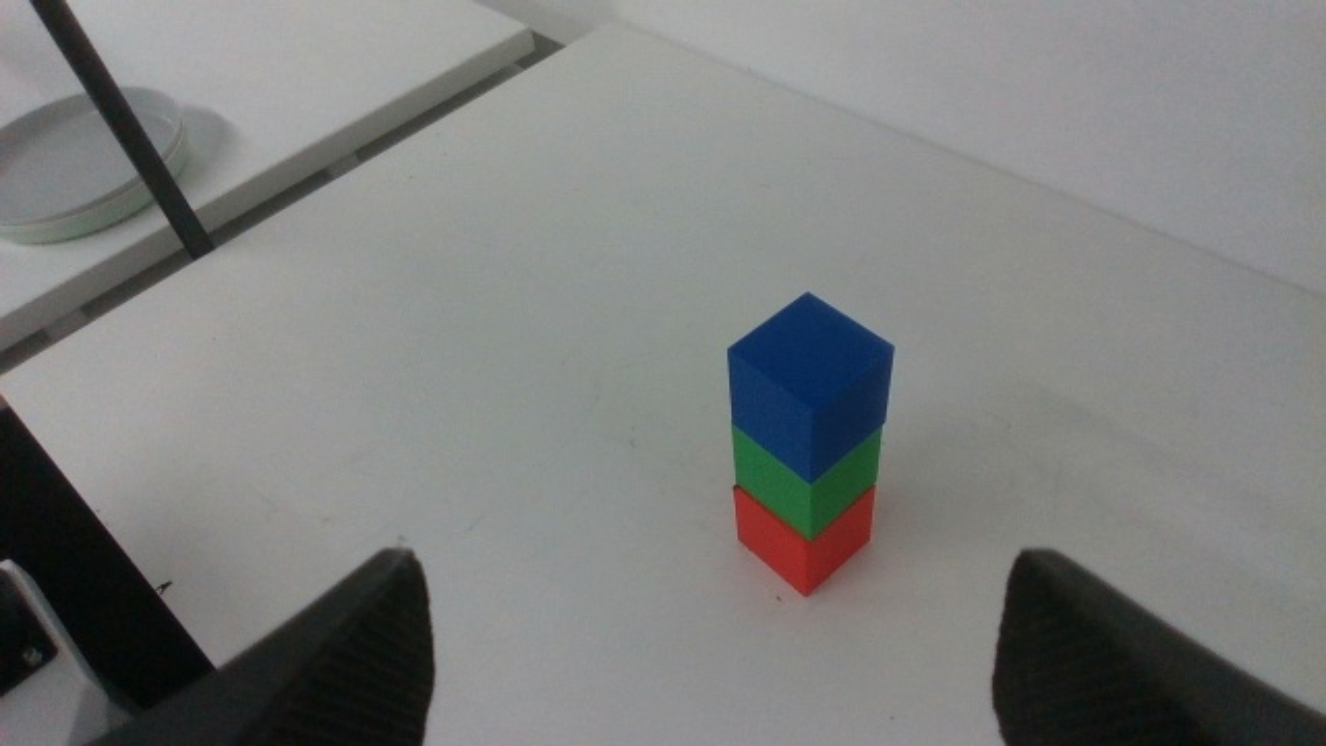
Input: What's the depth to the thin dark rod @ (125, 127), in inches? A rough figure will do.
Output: About 25 inches from the camera.
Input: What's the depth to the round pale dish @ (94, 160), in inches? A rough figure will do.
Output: About 31 inches from the camera.
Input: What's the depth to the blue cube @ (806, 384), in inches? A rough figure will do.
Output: About 15 inches from the camera.
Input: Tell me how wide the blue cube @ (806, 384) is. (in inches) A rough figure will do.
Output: Approximately 3 inches.
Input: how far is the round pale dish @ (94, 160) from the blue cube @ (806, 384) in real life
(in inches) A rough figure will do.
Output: Best guess: 27 inches.
